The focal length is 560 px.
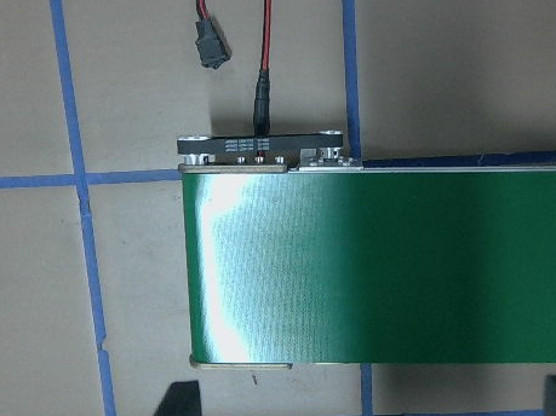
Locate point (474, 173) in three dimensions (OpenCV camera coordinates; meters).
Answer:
(0.141, -0.025, 0.394)

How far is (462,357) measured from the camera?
0.423 m

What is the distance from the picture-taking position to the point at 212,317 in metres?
0.439

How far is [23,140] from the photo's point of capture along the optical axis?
503mm

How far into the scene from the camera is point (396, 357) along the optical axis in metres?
0.429

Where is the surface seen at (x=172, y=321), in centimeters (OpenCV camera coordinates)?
(-9.5, 10.3, 52.5)

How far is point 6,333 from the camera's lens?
544 mm

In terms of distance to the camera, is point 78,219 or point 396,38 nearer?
point 396,38

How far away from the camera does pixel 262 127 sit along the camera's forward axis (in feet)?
1.543

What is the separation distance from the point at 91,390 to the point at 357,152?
33.4 centimetres

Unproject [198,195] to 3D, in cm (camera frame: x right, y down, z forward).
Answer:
(-5.9, -1.0, 42.1)

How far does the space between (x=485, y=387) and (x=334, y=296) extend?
19.3 cm

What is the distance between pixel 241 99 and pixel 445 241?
8.02 inches

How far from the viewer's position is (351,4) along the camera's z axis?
448mm

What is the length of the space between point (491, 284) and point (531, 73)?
7.04 inches

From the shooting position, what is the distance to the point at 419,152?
467mm

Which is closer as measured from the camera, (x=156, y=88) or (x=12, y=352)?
(x=156, y=88)

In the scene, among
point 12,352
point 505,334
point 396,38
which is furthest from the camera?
point 12,352

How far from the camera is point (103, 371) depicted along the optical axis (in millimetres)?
543

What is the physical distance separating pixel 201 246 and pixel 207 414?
0.200m

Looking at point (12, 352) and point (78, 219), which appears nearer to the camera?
point (78, 219)

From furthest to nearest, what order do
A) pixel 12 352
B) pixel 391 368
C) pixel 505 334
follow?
1. pixel 12 352
2. pixel 391 368
3. pixel 505 334

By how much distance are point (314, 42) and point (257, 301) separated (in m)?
0.214
